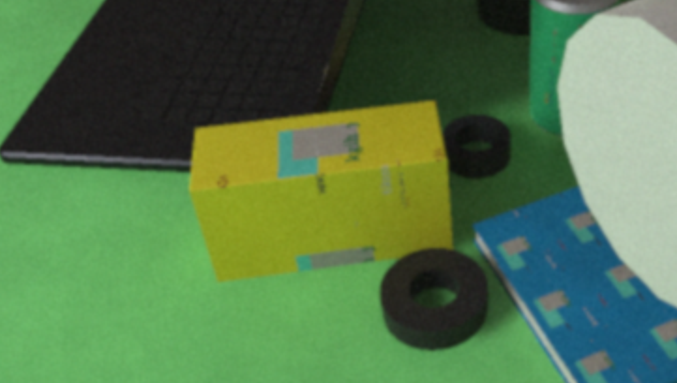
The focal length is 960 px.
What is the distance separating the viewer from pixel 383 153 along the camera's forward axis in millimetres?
613

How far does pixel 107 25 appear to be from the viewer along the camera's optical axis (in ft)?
2.935

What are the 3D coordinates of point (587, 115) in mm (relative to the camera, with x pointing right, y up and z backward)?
(82, 25, -307)

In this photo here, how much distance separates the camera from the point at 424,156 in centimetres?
60.5

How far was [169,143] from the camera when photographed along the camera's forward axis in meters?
0.763

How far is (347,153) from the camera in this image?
61.7cm

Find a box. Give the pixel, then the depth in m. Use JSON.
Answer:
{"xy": [321, 190], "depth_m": 0.615}

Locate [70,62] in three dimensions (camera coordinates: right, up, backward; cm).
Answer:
(-22.5, 11.0, -85.8)

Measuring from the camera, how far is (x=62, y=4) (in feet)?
3.122

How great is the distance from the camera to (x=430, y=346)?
601mm

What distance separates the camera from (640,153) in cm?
28.6
